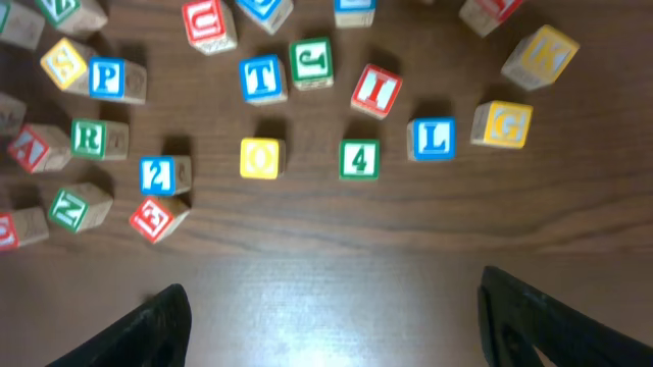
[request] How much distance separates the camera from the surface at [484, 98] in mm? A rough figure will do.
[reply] 273
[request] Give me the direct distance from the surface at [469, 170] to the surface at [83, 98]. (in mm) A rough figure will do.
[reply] 350
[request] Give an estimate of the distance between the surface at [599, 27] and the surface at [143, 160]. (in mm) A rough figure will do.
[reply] 381
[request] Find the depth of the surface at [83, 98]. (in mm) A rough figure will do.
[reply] 299
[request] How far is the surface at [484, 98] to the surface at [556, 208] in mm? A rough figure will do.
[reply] 112
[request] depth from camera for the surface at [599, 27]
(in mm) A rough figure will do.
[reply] 261
